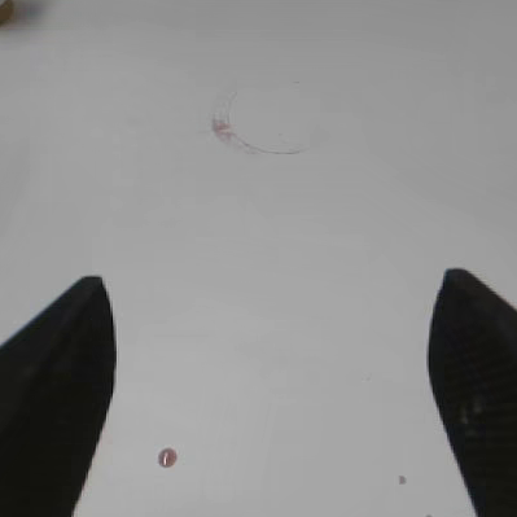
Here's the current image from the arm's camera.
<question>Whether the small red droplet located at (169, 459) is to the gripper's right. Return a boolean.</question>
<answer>false</answer>
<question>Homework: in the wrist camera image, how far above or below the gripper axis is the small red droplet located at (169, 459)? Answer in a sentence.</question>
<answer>Go 0.174 m down.</answer>
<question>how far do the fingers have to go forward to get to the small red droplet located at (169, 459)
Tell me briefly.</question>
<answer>Roughly 0.131 m ahead of the tips.</answer>
